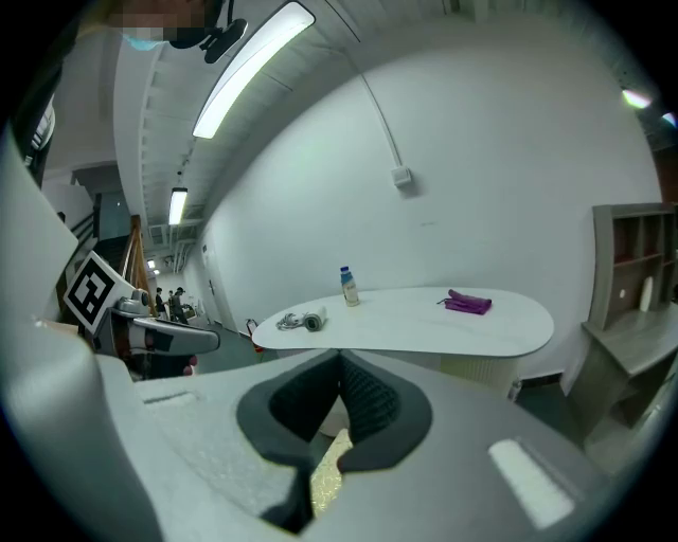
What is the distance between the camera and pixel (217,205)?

215.7 centimetres.

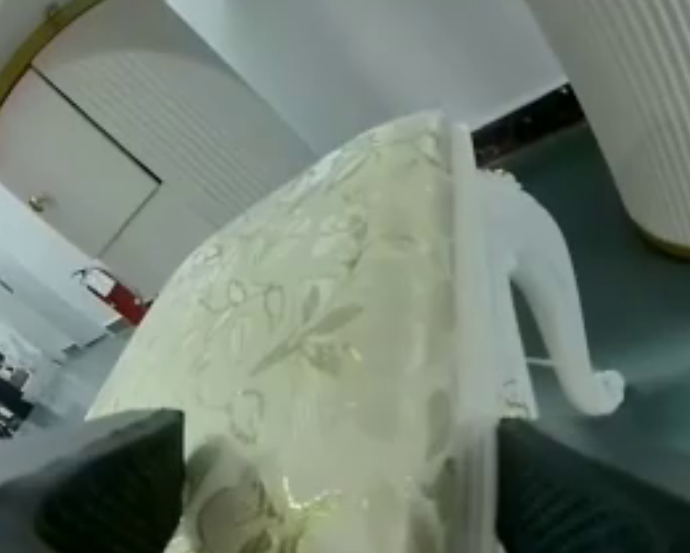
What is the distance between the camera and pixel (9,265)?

249.4 centimetres.

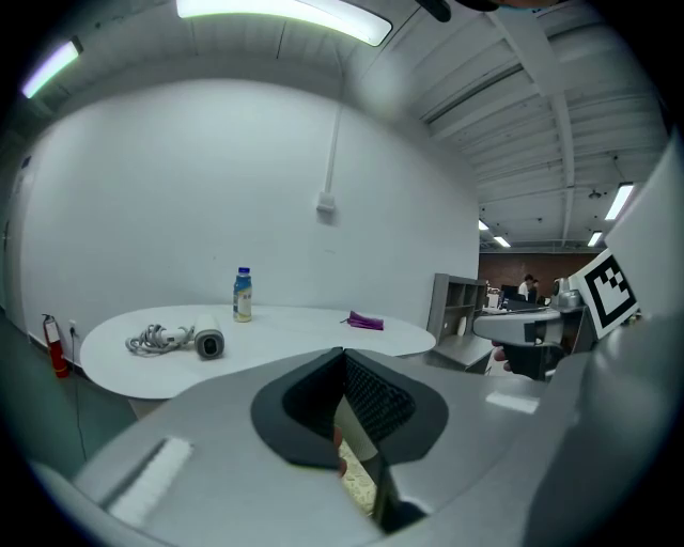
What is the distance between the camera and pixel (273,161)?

94.4 centimetres.

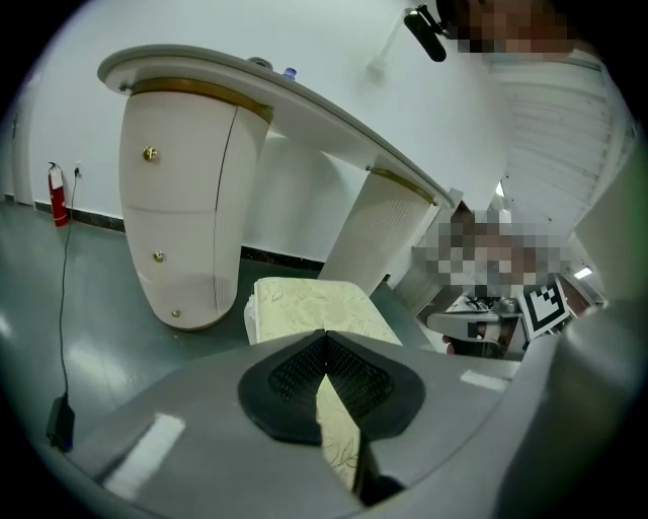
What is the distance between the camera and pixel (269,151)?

64.8 centimetres.

